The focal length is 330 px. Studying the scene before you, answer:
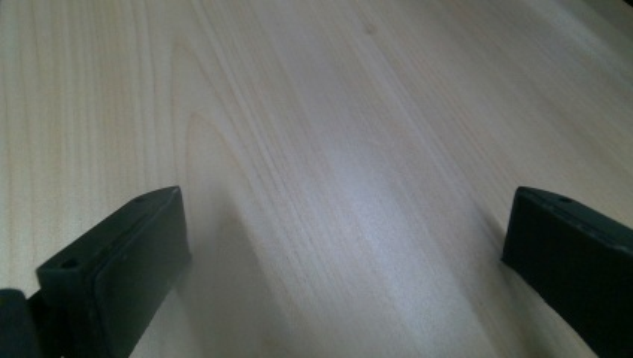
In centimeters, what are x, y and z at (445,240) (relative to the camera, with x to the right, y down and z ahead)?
(3.9, 1.9, 9.8)

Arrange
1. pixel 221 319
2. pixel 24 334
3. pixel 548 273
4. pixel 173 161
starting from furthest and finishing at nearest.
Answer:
1. pixel 173 161
2. pixel 221 319
3. pixel 548 273
4. pixel 24 334

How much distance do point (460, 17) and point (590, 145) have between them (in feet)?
0.246

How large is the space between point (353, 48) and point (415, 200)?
7.1cm

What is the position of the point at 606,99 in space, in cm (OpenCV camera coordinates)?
(11.0, -3.0, 12.2)

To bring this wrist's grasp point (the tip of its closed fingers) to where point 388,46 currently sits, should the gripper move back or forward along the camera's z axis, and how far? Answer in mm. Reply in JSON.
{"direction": "forward", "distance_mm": 23}

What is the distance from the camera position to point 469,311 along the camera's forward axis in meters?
0.089

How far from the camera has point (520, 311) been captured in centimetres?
8.9

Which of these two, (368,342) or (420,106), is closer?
(368,342)

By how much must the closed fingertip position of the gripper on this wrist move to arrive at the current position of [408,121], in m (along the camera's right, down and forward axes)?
(0.025, -0.027, 0.006)

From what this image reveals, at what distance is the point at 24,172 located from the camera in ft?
0.359

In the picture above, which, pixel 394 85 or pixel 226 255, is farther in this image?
pixel 394 85

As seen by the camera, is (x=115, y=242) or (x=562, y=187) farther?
(x=562, y=187)

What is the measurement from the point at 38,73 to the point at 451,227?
0.166 m

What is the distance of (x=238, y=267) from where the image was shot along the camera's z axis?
0.095 meters

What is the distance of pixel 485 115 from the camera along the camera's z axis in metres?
0.119

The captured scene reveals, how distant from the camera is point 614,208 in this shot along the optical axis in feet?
0.335

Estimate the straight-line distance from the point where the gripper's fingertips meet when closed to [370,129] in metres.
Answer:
0.027

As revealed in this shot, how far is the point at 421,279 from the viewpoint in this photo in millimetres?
93

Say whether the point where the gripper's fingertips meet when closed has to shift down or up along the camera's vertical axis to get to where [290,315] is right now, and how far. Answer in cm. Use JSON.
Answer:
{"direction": "down", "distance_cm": 3.1}

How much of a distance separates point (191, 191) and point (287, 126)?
40mm

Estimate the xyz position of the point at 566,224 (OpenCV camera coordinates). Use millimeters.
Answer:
(49, 9, 63)

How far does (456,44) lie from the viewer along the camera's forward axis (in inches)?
5.36

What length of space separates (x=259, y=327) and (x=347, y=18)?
128mm

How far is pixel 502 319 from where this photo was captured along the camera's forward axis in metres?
0.088

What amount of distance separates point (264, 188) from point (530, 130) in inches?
3.80

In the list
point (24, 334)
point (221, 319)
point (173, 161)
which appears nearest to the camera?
point (24, 334)
